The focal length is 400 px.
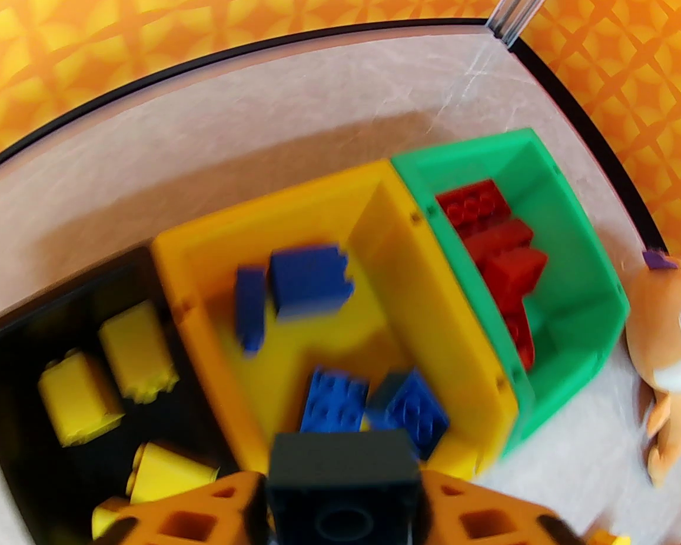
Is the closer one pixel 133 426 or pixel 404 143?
pixel 133 426

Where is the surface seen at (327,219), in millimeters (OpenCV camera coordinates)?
(-7, -27, 207)

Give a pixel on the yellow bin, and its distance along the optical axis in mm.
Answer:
[424, 300], 196 mm

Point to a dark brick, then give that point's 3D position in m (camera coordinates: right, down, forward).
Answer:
(342, 471), at (0.001, 0.041, 0.074)

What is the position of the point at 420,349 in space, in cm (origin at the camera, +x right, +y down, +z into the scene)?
(4.5, 4.3, 21.8)

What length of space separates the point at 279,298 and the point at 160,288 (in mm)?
69

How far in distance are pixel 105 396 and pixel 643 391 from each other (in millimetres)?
444

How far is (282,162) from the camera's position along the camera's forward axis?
10.64 inches

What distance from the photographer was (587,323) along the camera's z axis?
0.235 m

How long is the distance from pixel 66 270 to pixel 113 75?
0.171m

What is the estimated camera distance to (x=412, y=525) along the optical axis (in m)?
0.075

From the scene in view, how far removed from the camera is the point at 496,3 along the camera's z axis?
15.85 inches

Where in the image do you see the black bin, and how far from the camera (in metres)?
[12,347], 0.139 metres

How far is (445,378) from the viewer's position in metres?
0.201

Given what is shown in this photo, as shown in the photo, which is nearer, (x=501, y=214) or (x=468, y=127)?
(x=501, y=214)

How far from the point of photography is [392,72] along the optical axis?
0.327m

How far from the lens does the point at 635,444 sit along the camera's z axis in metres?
0.264

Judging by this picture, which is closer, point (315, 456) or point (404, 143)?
point (315, 456)

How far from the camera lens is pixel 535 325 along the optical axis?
0.889ft

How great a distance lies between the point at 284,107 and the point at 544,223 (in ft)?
0.692
